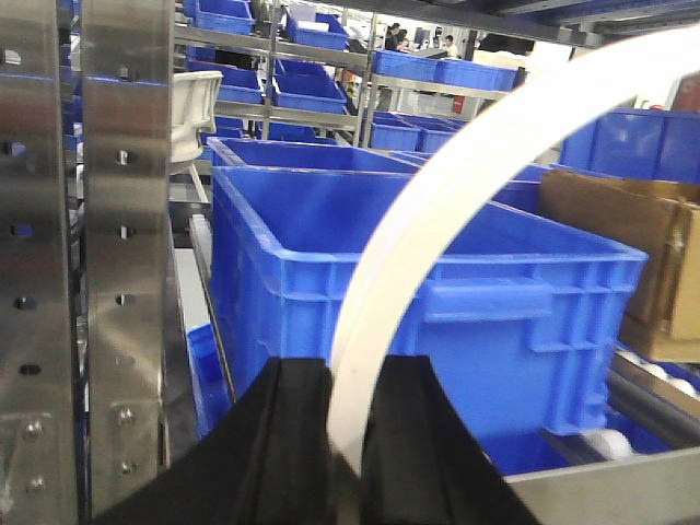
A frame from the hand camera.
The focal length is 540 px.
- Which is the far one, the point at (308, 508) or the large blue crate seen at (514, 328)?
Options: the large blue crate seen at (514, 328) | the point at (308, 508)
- the large blue crate seen at (514, 328)
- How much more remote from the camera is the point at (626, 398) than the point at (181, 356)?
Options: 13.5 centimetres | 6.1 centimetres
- 13.5 centimetres
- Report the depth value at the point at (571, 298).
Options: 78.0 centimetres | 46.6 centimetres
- 46.6 centimetres
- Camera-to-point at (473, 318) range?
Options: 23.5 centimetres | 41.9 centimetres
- 41.9 centimetres
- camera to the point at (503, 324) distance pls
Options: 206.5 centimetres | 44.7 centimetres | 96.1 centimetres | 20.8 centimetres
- 44.7 centimetres
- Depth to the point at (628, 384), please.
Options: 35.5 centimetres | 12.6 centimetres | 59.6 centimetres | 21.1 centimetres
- 59.6 centimetres
